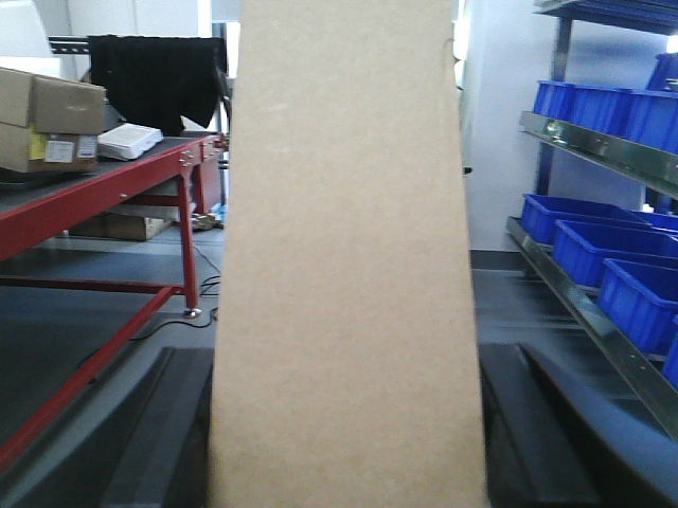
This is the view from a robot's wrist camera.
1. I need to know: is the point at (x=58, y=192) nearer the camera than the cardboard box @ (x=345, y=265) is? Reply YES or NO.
NO
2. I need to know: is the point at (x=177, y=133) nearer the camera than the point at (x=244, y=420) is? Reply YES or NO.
NO
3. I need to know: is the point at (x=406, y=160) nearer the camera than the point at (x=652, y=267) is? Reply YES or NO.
YES
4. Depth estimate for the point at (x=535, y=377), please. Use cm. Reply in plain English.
9.0 cm, roughly.
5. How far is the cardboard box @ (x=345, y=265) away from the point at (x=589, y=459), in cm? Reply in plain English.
Just about 4.6 cm.
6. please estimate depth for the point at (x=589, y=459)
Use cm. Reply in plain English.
Close to 7.4 cm.
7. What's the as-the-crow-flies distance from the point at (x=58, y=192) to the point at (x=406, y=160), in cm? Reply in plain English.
The distance is about 154.8 cm.
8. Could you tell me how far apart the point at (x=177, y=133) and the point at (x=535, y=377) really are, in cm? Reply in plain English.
My estimate is 253.4 cm.
